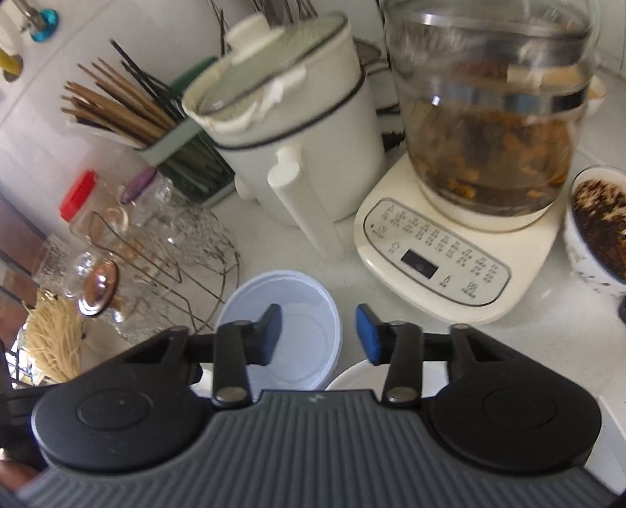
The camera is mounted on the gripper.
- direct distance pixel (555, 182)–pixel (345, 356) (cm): 22.6
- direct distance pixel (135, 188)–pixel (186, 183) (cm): 10.5
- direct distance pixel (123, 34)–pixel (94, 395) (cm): 46.4
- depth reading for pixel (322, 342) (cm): 25.3
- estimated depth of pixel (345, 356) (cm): 23.9
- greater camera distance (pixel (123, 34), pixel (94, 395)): pixel (123, 34)
